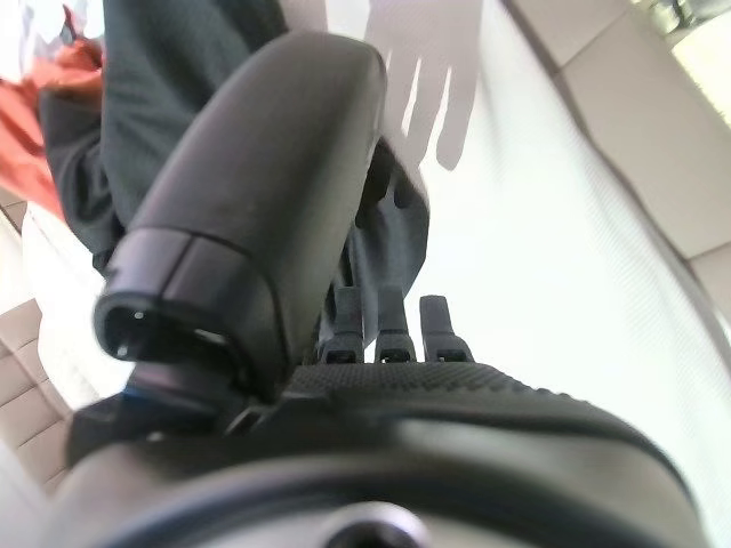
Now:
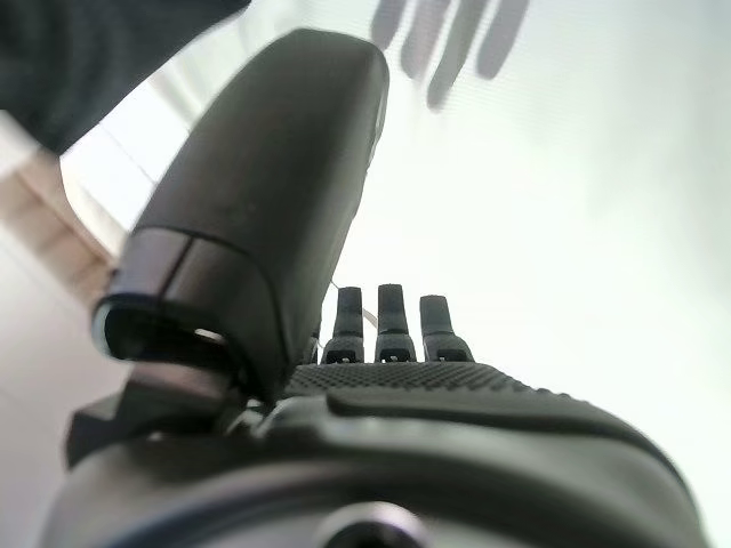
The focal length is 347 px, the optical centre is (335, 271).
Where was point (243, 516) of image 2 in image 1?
on the gripper
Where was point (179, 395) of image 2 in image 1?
on the gripper
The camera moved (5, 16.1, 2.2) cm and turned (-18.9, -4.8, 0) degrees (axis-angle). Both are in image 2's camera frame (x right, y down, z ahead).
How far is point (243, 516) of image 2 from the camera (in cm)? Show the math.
In image 1: it moves with the camera, so can't triangulate
Depth by eye ~ 4.2 cm
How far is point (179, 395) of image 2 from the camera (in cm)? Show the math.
In image 1: it moves with the camera, so can't triangulate
Depth by eye ~ 4.7 cm
